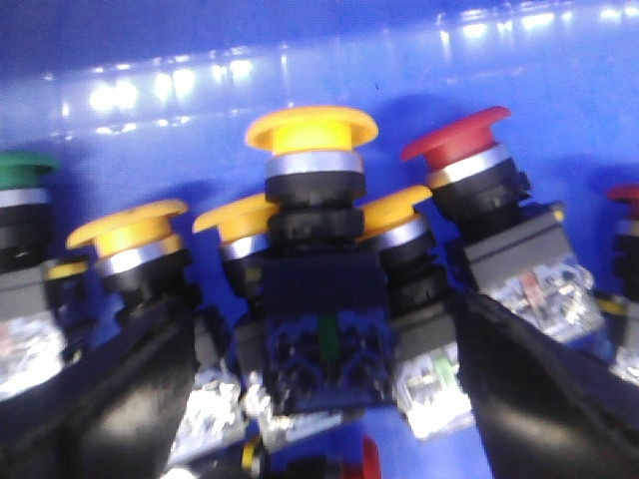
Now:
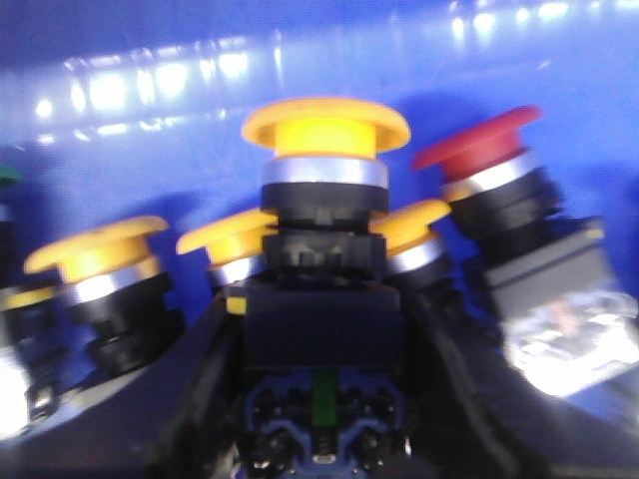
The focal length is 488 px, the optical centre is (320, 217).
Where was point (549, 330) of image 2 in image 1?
[519, 300]
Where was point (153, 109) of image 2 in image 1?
[174, 109]
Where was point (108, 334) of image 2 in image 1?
[136, 302]
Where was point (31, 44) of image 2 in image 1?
[67, 51]
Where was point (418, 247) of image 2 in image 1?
[404, 226]
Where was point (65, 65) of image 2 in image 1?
[98, 69]
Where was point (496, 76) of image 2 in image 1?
[476, 81]
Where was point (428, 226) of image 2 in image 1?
[413, 207]
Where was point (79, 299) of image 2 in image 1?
[111, 271]
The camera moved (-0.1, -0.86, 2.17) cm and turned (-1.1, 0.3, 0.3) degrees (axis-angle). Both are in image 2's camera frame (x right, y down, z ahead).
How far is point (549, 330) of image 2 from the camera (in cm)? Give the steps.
Match in image 1: (519, 300)
Lens distortion: small
With the camera's turn undone = (519, 300) rotated by (1.1, -0.3, -0.3) degrees = (516, 289)
Shift in y = 289 - 330 = -41 px
Pixels from centre = 289 - 217 = 72 px
Depth = (focal length * move down - pixels from centre * move ahead) / shift = (488 * (-0.86) - 72 * 2.17) / (-41) = (-419.68 - 156.24) / (-41) = -575.92 / (-41) = 14.0 cm
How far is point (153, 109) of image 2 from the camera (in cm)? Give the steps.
Match in image 1: (174, 109)
Lens distortion: small
With the camera's turn undone = (174, 109) rotated by (1.1, -0.3, -0.3) degrees = (170, 100)
Shift in x = 170 - 153 = 17 px
Pixels from centre = 170 - 320 = -150 px
Depth = (focal length * move right - pixels from centre * move ahead) / shift = (488 * (-0.1) - (-150) * 2.17) / 17 = (-48.8 - (-325.5)) / 17 = 276.7 / 17 = 16.3 cm
